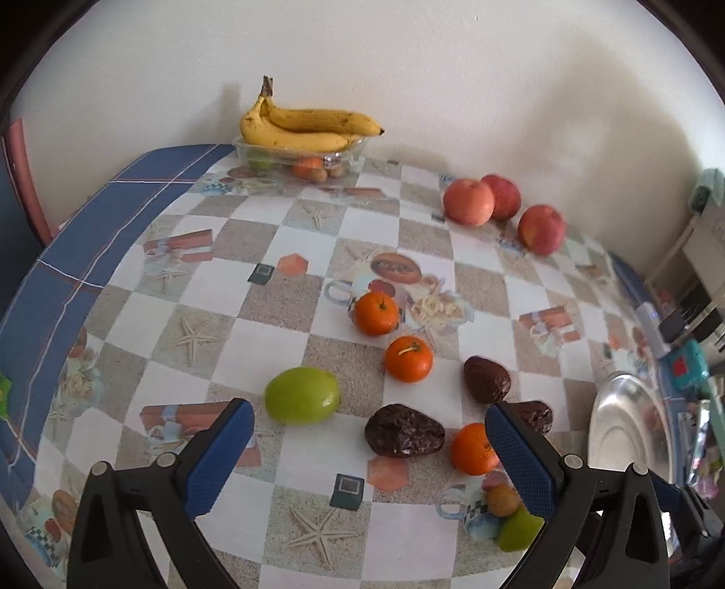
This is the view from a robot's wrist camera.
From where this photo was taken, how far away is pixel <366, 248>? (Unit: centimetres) 29.3 cm
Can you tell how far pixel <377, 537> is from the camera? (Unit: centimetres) 14.5 cm
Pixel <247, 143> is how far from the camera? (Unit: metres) 0.312 m
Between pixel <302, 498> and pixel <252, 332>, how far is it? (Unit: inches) 5.3 in
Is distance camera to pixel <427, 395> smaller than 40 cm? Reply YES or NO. YES
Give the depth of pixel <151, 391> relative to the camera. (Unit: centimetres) 16.7 cm
